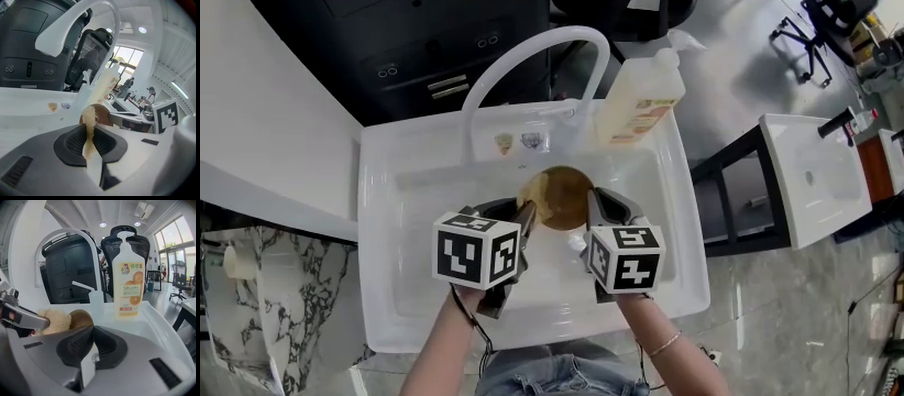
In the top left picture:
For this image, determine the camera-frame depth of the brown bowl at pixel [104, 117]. I'd estimate 18 cm.
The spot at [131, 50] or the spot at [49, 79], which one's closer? It's the spot at [49, 79].
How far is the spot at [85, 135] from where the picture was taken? That's 10 cm.
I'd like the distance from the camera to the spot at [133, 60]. Around 388 cm.
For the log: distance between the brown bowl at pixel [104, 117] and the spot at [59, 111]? Roughly 17 cm in a straight line.
